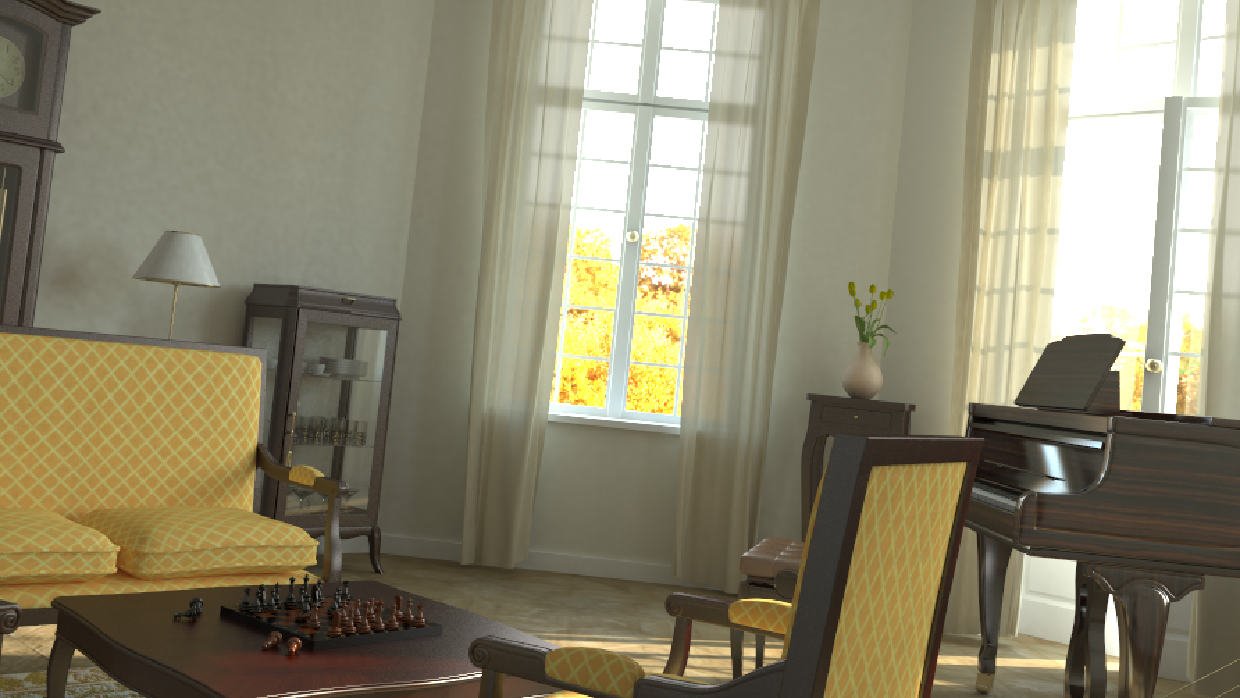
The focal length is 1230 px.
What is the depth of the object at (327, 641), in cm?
283.2
